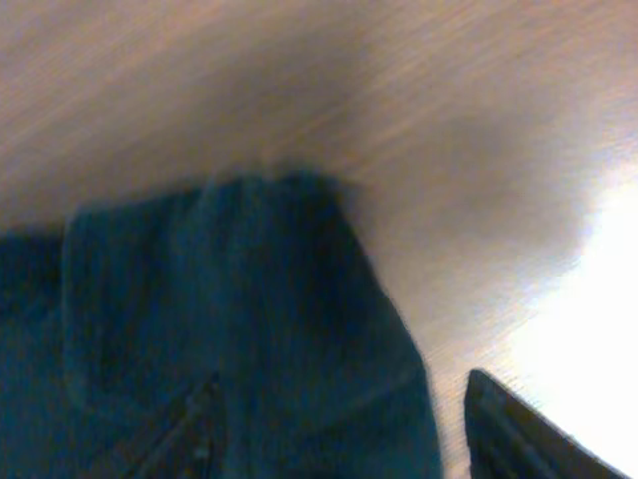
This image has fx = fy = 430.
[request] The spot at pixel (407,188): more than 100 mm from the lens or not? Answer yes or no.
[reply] yes
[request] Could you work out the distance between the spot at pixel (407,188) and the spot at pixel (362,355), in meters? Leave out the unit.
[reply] 0.080
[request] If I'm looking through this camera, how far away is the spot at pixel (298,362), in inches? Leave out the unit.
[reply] 7.8
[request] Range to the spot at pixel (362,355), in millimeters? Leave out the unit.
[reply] 196
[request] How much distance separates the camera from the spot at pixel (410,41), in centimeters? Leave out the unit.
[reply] 20.2
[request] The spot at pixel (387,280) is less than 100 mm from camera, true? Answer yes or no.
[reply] no
